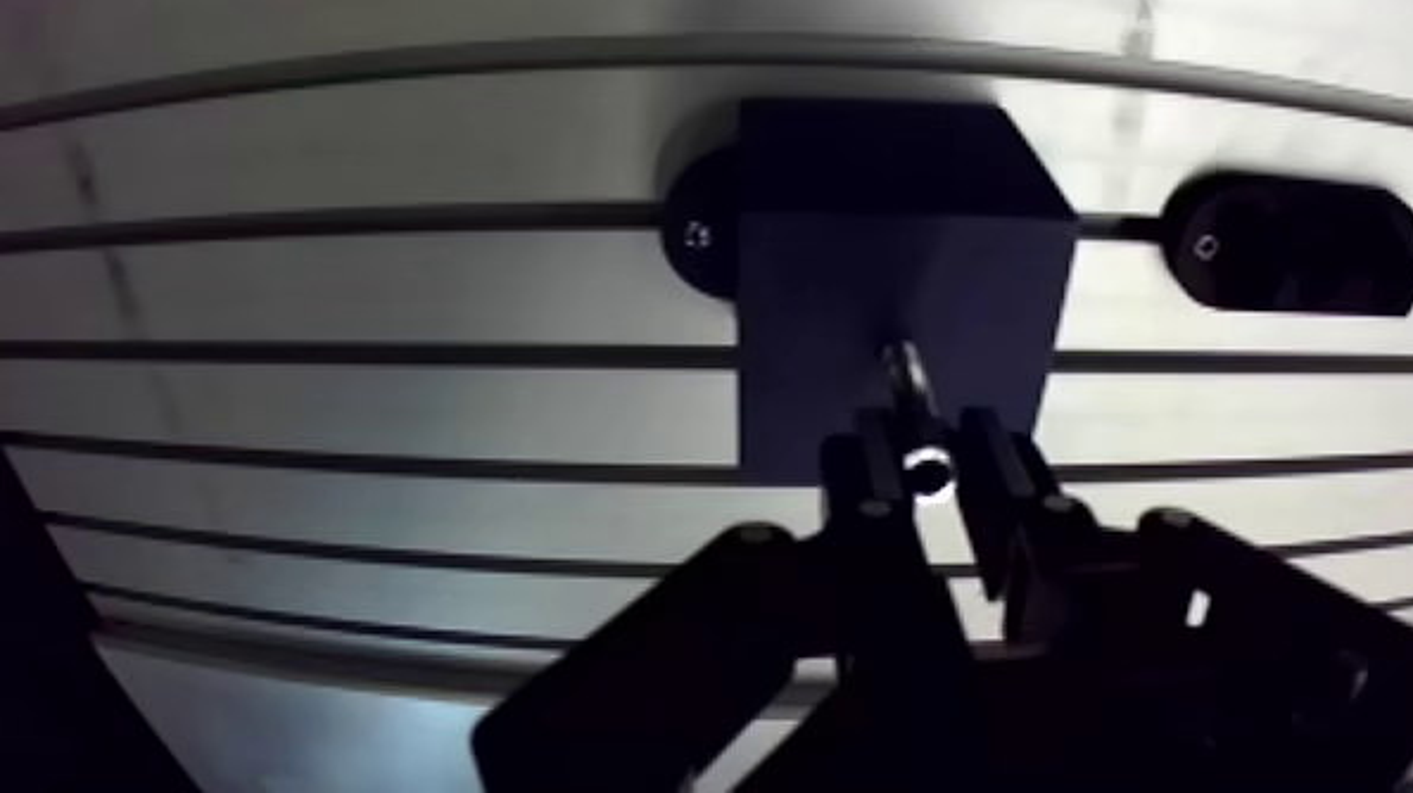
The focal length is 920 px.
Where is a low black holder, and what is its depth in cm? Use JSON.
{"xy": [872, 221], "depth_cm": 18.8}
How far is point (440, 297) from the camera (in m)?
0.28
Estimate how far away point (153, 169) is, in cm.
25.2
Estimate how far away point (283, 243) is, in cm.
26.9
